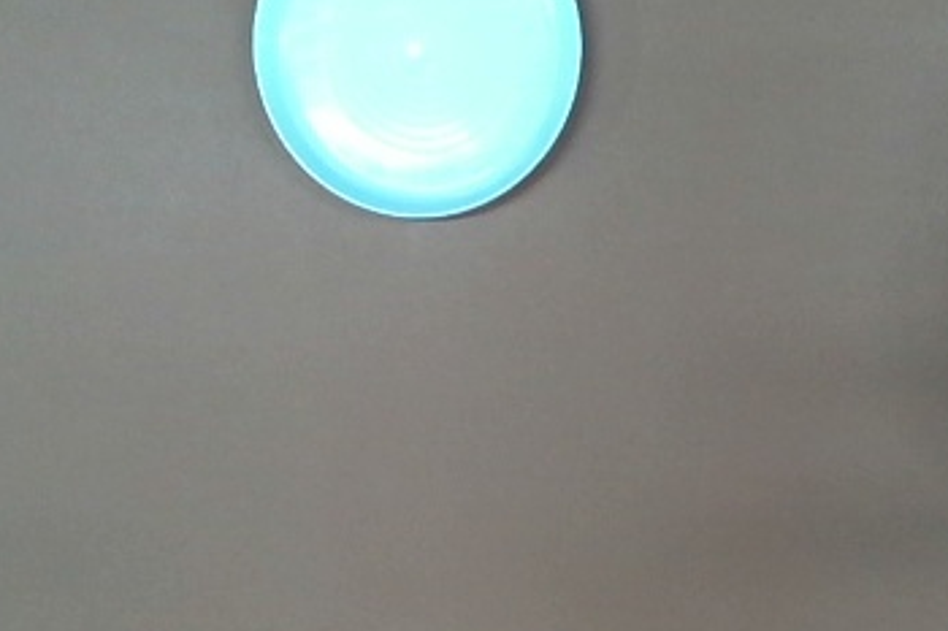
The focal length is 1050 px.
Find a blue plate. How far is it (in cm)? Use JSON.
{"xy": [421, 14], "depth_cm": 59.2}
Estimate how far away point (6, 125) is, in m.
0.620
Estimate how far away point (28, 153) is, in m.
0.623
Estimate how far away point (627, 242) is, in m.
0.618
